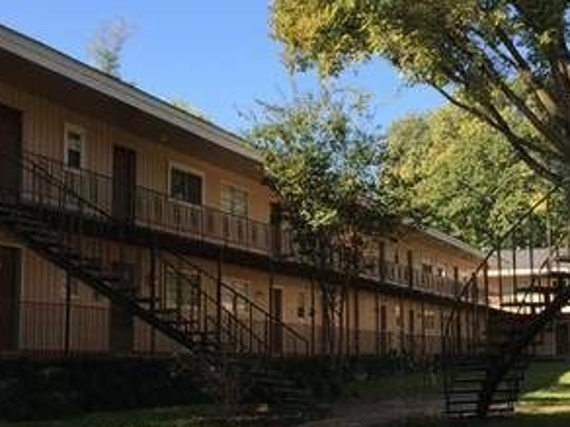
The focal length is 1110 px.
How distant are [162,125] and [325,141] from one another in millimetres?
4309

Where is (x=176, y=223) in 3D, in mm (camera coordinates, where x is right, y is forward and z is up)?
(-2815, 29065, -260)

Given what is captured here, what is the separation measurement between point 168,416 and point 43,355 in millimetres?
3630

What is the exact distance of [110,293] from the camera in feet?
64.4

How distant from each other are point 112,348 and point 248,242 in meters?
7.09

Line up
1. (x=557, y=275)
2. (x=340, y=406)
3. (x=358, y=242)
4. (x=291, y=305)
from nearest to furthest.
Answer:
(x=557, y=275), (x=340, y=406), (x=358, y=242), (x=291, y=305)

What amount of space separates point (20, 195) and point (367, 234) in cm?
855

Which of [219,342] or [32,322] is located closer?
[219,342]

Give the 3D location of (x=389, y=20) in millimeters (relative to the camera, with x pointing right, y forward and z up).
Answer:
(2344, 24883, 4323)

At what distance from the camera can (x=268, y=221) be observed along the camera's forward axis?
118 feet

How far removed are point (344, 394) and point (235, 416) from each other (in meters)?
7.49

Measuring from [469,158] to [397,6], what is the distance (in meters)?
44.2

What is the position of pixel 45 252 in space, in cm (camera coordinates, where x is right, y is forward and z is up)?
(-420, 1969, -69)

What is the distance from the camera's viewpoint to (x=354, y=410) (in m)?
20.5

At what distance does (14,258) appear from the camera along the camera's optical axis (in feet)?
77.8

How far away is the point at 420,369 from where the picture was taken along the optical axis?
123 feet

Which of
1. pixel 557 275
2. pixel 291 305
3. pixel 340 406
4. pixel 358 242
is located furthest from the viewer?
pixel 291 305

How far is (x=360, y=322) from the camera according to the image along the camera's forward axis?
43851mm

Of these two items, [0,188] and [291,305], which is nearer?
[0,188]

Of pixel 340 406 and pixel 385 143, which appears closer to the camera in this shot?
pixel 340 406

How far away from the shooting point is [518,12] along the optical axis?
2645cm

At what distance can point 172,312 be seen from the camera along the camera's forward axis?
65.6 feet

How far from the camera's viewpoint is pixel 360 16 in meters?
25.0
